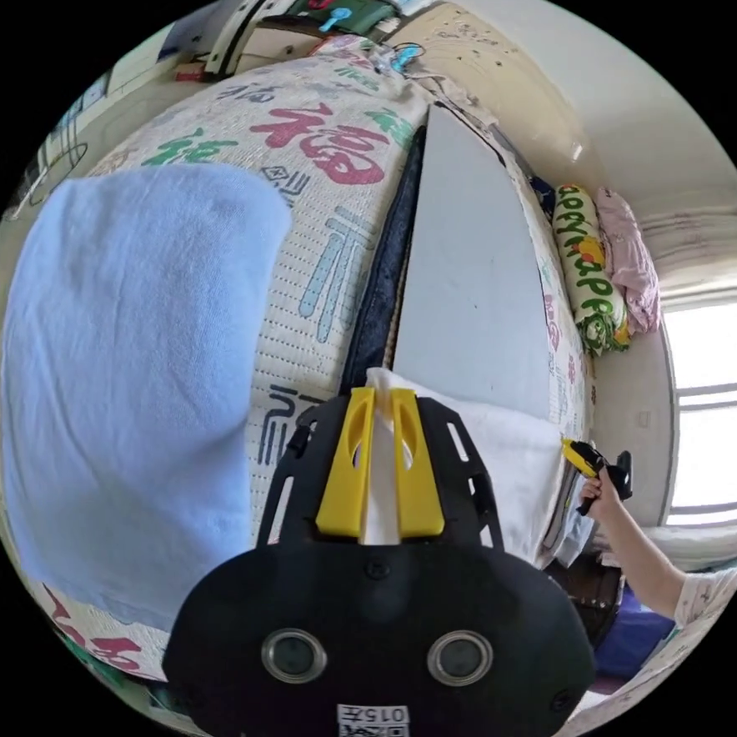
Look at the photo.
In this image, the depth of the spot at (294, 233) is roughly 304mm.
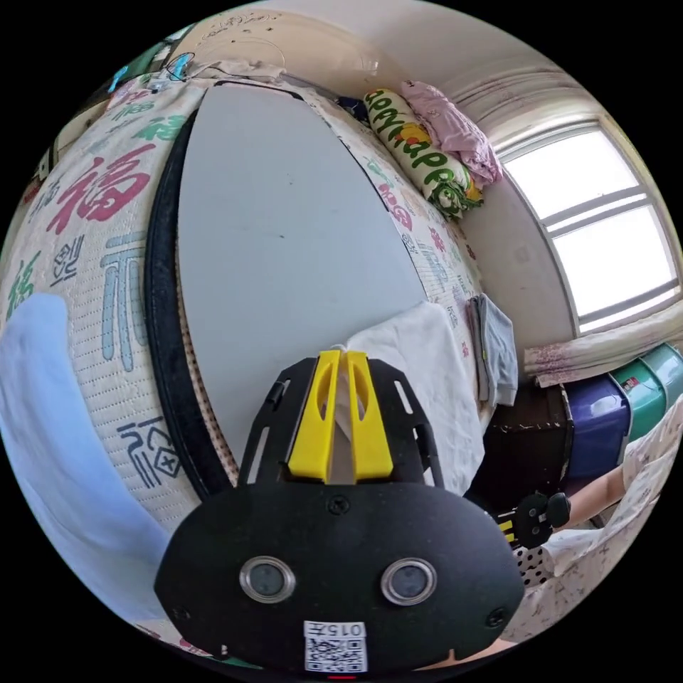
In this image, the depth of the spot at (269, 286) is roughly 327mm.
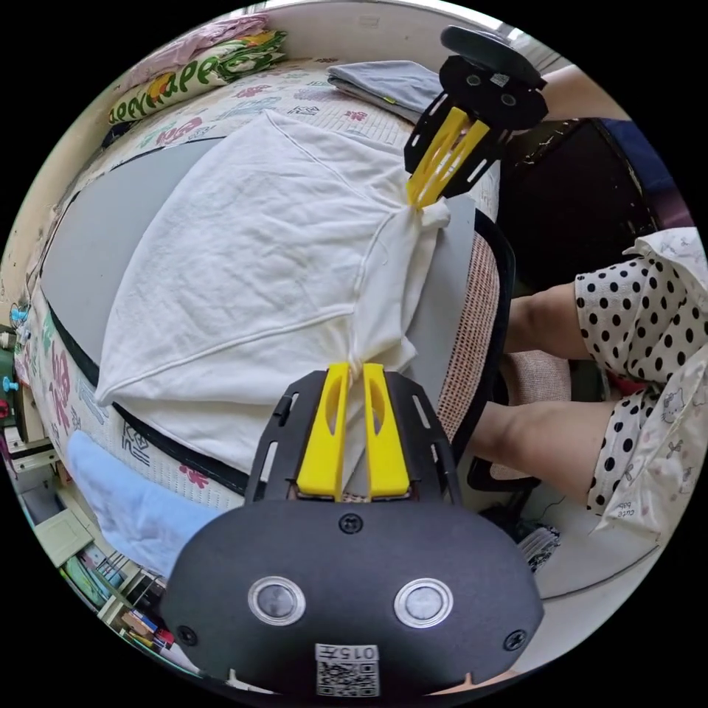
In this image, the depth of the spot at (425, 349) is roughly 370mm.
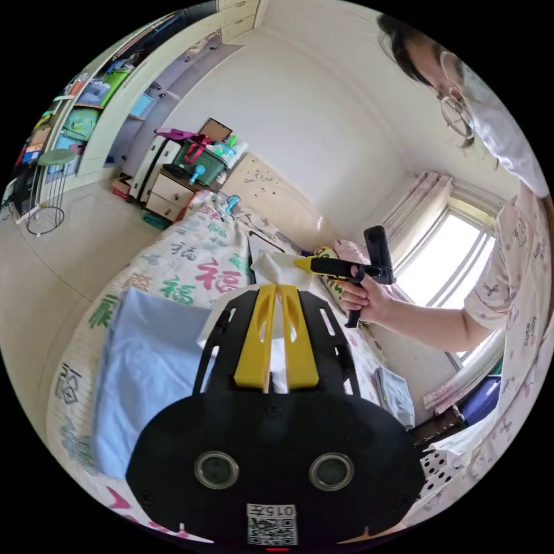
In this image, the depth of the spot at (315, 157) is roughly 2506mm.
